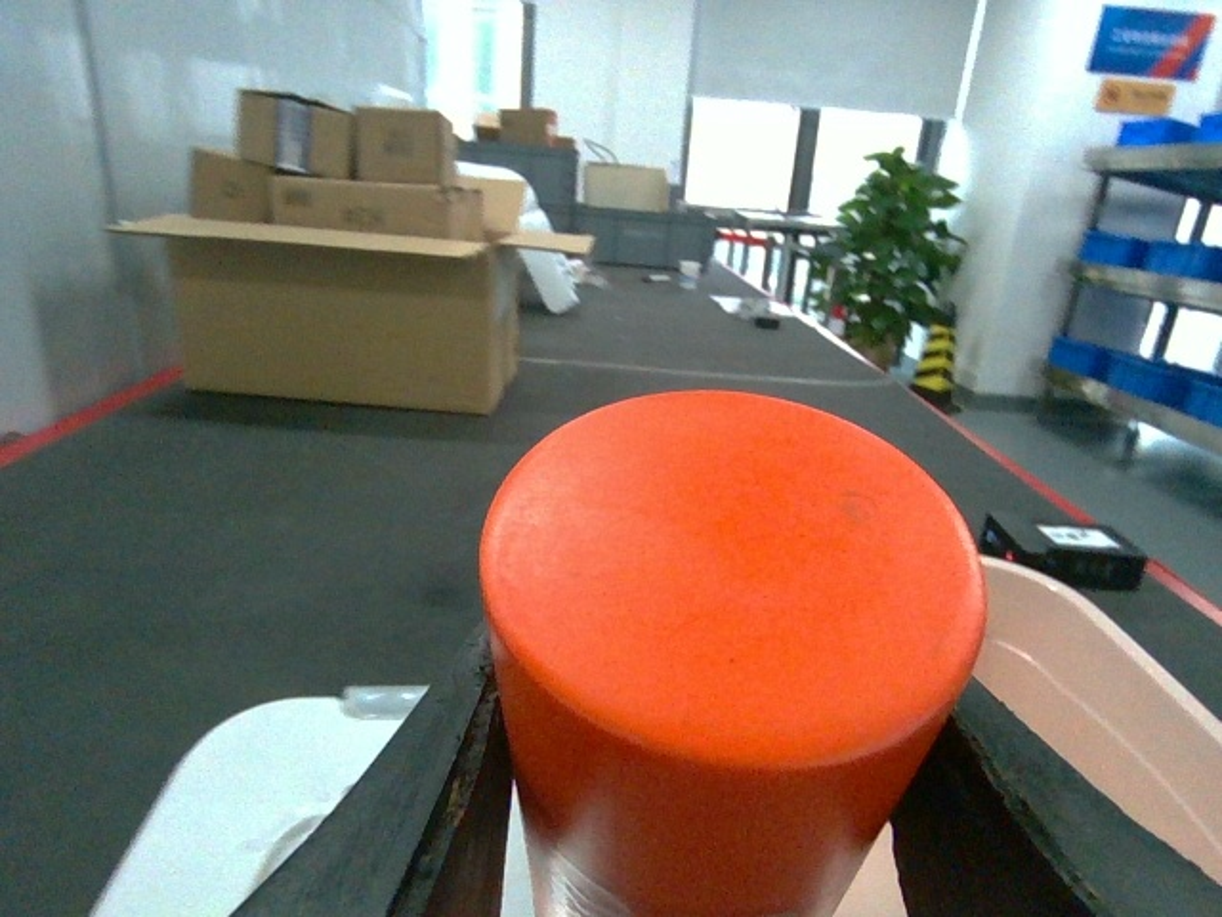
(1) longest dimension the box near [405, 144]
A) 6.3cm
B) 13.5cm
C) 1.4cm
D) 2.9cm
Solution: B) 13.5cm
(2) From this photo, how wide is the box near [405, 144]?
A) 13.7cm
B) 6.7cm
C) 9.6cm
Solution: C) 9.6cm
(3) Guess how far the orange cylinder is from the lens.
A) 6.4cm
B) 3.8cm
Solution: A) 6.4cm
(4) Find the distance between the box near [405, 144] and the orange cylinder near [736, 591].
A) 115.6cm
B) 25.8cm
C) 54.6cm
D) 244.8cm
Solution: A) 115.6cm
